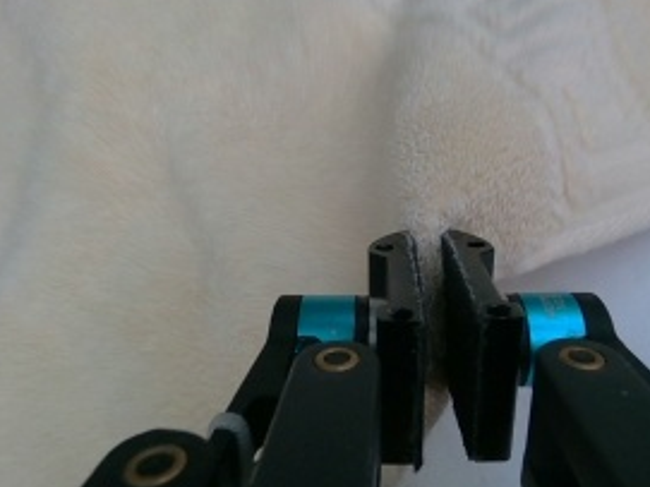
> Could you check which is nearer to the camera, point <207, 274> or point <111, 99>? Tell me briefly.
That would be point <207, 274>.
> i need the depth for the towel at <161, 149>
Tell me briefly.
I'd estimate 7.1 inches.
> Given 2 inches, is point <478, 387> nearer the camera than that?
No
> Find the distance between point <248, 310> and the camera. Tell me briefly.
It's roughly 5.8 inches from the lens.
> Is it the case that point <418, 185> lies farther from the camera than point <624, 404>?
Yes
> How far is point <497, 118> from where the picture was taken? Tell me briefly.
Point <497, 118> sits about 5.7 inches away.
